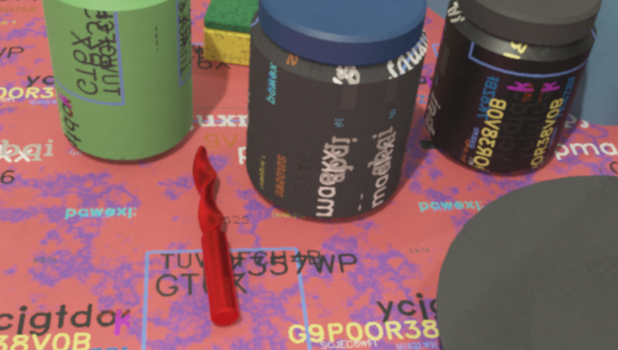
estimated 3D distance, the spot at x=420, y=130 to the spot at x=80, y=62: 19 cm
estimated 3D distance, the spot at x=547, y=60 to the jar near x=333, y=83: 11 cm
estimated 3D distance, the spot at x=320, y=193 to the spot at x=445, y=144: 9 cm
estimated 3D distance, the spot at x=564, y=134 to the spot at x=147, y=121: 23 cm
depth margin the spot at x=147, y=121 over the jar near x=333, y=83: 6 cm
